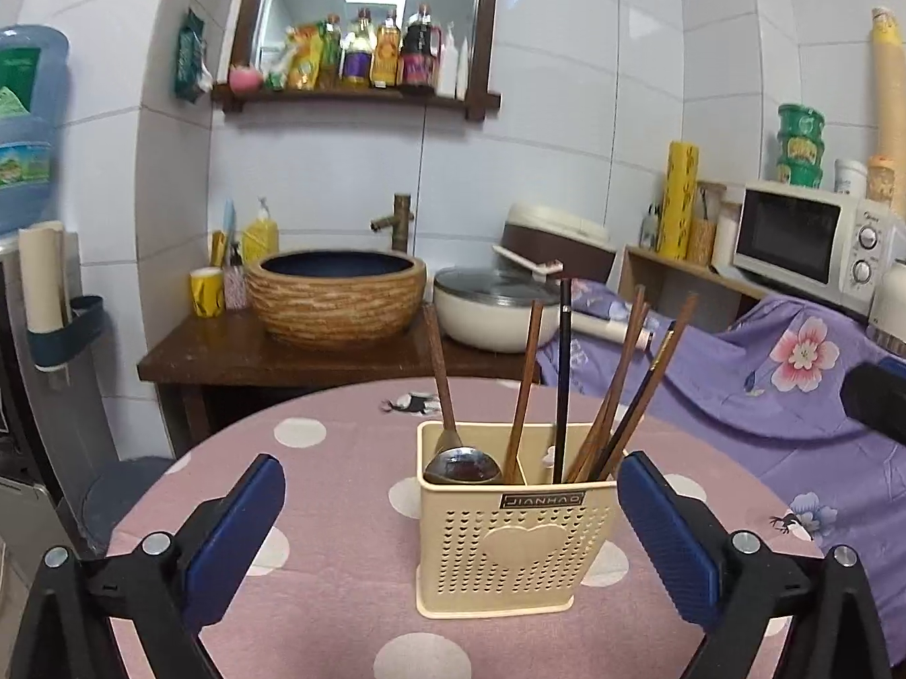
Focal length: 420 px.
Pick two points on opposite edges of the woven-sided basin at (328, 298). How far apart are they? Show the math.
Real span ~ 33.9 cm
Opposite edges: (250, 299), (421, 299)
Apparent span = 421 - 250 = 171 px
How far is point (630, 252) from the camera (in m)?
1.263
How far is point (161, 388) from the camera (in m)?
0.719
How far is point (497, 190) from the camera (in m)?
1.129
